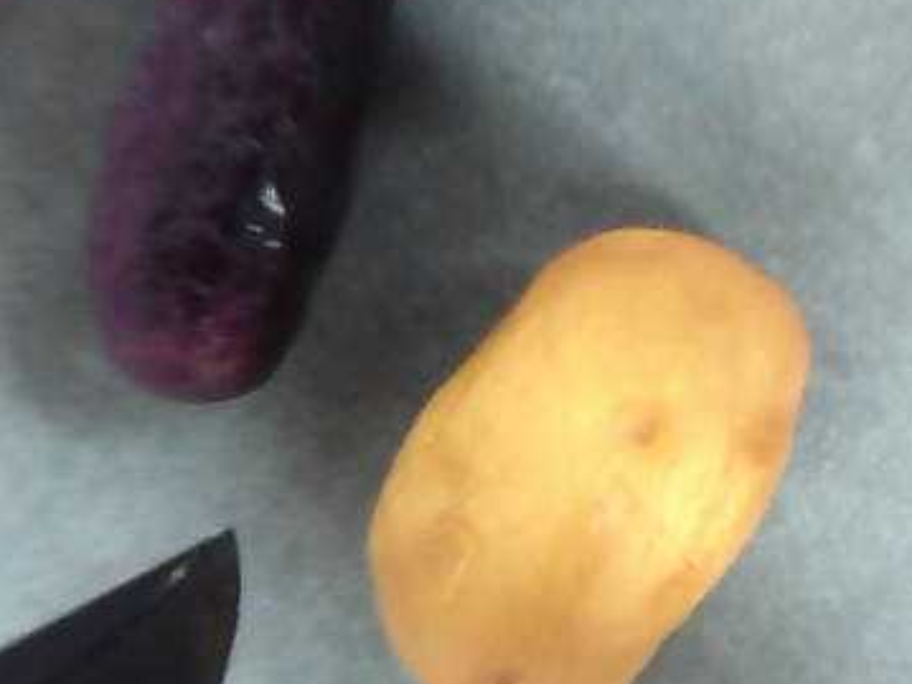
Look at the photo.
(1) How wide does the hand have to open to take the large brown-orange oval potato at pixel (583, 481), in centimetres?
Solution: 5.5 cm
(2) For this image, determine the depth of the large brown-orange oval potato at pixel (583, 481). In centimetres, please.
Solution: 18.2 cm
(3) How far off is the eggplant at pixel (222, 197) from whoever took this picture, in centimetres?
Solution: 20.4 cm
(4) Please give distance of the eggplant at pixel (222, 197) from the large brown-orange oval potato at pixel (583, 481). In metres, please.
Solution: 0.083 m
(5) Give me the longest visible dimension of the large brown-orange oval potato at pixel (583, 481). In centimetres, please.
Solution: 9.0 cm
